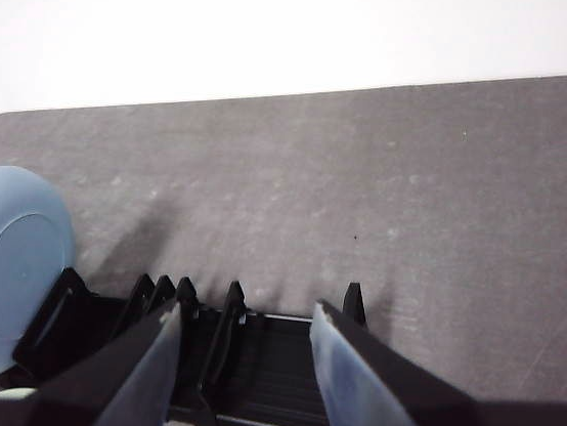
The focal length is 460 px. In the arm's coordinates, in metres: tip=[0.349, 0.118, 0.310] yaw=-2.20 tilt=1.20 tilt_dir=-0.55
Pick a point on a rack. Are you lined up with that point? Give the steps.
Rack: at (266, 382)
Spot straight below the gripper: below the picture
Gap right in the picture ≈ -0.043 m
Gap up in the picture ≈ 0.130 m
Picture right, in the arm's axes = (cos(yaw), sin(yaw)) = (cos(-2.20), sin(-2.20)) = (-0.589, -0.808)
Picture up, in the arm's axes = (-sin(yaw), cos(yaw)) = (0.808, -0.589)
Move = gap right × picture right + gap up × picture up = -0.043 × (-0.589, -0.808) + 0.130 × (0.808, -0.589) = (0.130, -0.042) m
New position = tip + move = (0.349, 0.118) + (0.130, -0.042) = (0.479, 0.076) m
Distance to move = √(0.130² + (-0.042)²) = 0.137 m
Lined up (within 0.02 m)? 0.137 ≥ 0.02, so no
